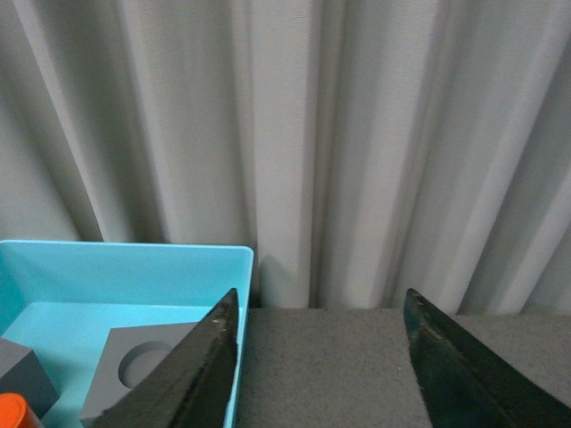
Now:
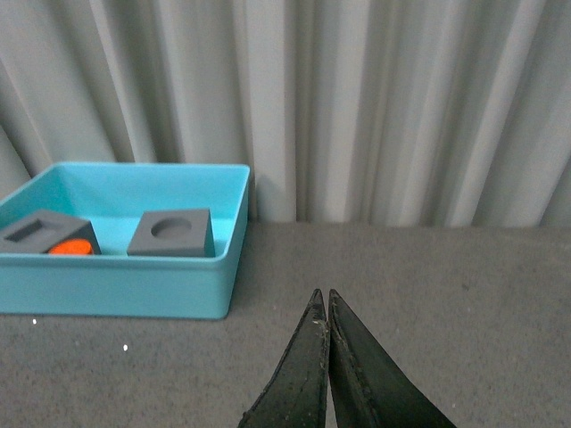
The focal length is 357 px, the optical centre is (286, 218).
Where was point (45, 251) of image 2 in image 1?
out of view
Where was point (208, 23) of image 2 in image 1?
[198, 70]
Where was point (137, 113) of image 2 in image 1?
[103, 183]
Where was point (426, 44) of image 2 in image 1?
[493, 103]
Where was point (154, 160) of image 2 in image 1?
[128, 235]
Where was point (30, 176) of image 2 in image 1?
out of view
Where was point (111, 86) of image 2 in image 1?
[68, 146]
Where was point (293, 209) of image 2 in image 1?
[306, 292]
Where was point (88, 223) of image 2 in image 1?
[28, 353]
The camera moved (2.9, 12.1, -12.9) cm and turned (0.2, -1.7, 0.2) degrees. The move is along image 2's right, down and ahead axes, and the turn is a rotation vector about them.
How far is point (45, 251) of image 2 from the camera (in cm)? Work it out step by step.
Same point in image 1: out of view, so can't triangulate
Depth ≈ 41.1 cm
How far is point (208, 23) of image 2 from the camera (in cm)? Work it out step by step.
Same point in image 1: (198, 70)
Lens distortion: small
Without the rotation = (198, 70) rotated by (-0.2, 1.7, -0.2) degrees = (209, 73)
Shift in y = 73 − 23 = 50 px
Pixels from centre = 73 − 218 = -145 px
Depth = (focal length × move down − pixels from centre × move ahead) ÷ shift = (357 × 12.1 − (-145) × (-12.9)) ÷ 50 = (4319.7 − 1870.5) ÷ 50 = 2449.2 ÷ 50 = 49.0 cm
